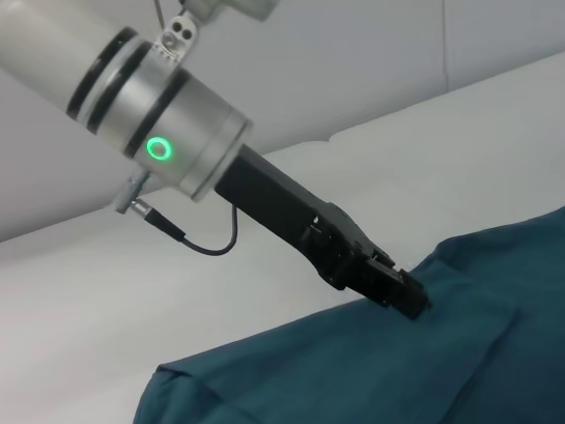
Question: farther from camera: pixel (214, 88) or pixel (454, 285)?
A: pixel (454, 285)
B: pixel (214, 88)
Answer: B

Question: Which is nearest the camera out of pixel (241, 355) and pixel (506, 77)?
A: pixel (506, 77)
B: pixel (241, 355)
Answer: B

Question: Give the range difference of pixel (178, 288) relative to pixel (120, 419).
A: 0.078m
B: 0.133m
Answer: B

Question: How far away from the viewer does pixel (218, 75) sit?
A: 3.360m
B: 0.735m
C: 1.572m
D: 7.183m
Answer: B

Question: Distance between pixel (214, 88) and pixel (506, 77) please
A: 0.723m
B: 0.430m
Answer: B

